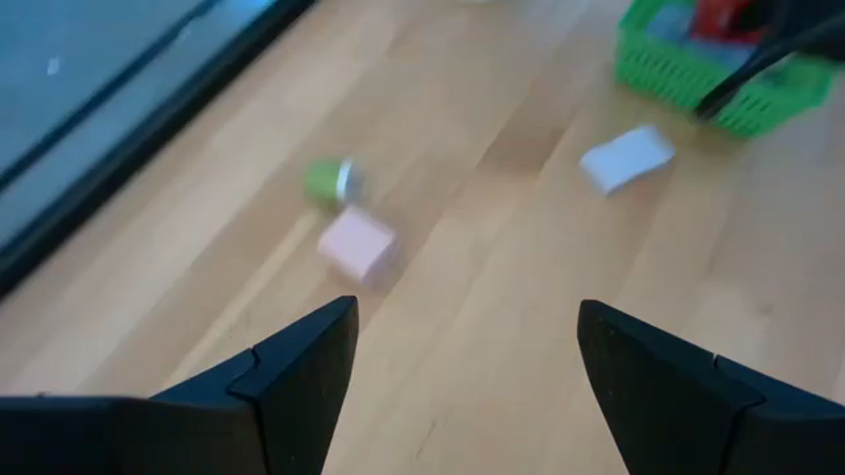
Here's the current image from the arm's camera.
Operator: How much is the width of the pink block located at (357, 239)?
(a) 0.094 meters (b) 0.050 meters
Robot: (b) 0.050 meters
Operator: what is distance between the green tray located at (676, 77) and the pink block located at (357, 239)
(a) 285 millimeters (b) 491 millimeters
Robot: (a) 285 millimeters
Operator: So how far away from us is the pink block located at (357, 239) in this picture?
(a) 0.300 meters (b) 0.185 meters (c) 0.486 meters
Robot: (a) 0.300 meters
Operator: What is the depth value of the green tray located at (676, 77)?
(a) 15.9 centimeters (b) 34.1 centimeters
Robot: (b) 34.1 centimeters
